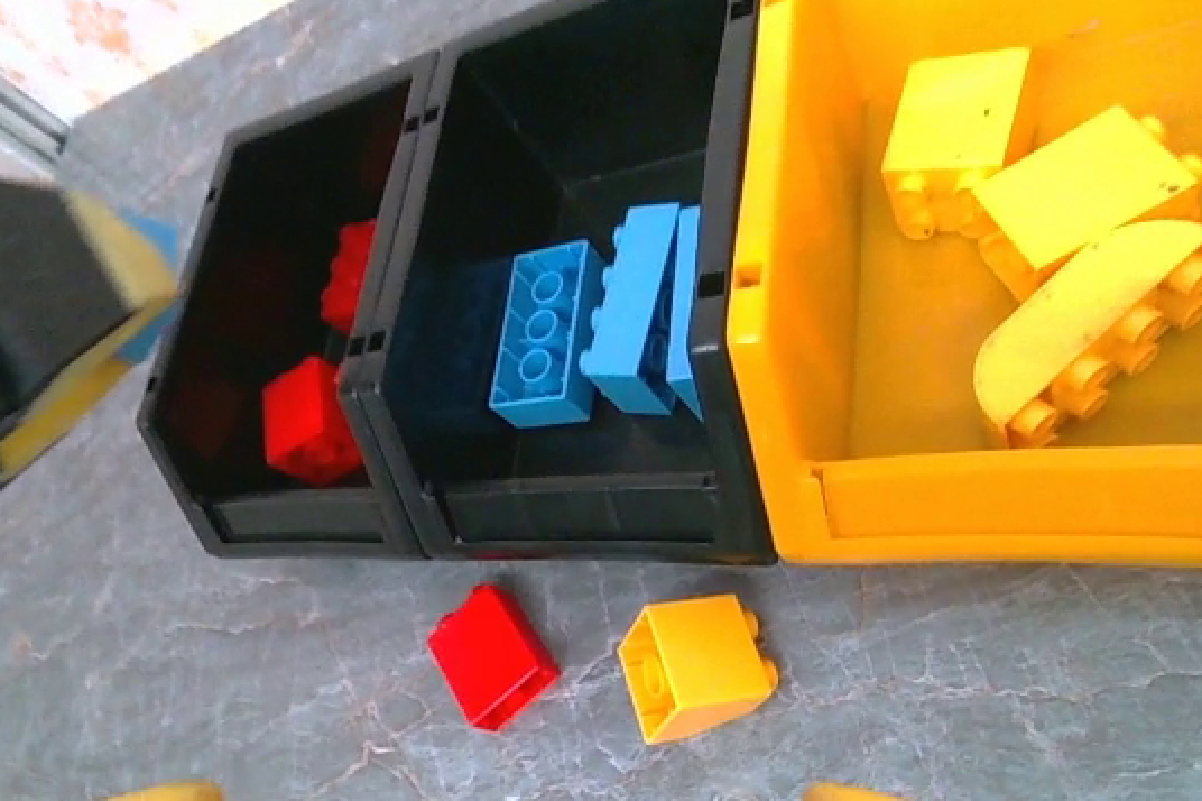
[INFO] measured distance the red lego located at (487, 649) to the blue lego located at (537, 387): 92 mm
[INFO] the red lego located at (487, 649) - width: 35 mm
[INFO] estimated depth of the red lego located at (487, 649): 295 mm
